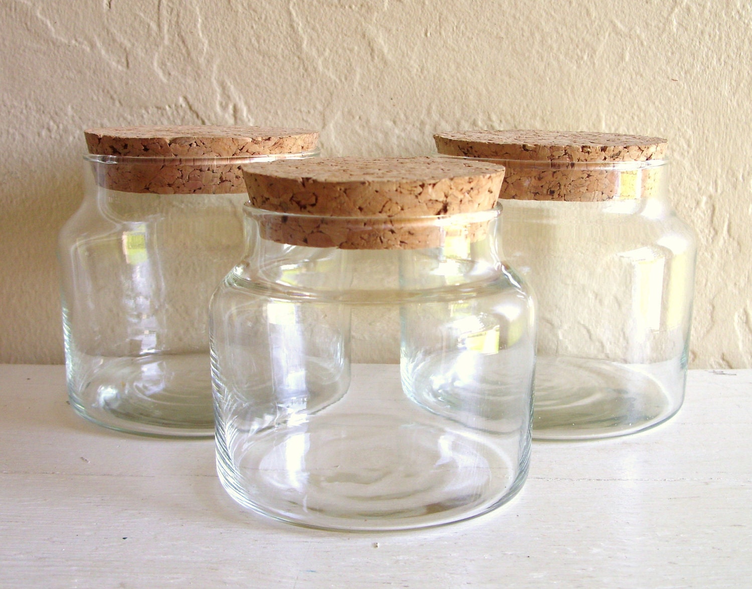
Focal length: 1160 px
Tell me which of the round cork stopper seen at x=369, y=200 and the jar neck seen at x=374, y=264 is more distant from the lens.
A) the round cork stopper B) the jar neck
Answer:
B
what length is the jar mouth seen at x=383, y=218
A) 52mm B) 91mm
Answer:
B
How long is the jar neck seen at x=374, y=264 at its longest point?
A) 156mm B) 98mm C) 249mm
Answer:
B
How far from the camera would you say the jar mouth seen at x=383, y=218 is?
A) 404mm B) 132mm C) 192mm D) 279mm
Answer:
A
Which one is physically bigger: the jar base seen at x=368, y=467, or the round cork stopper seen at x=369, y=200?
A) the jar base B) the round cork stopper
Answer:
A
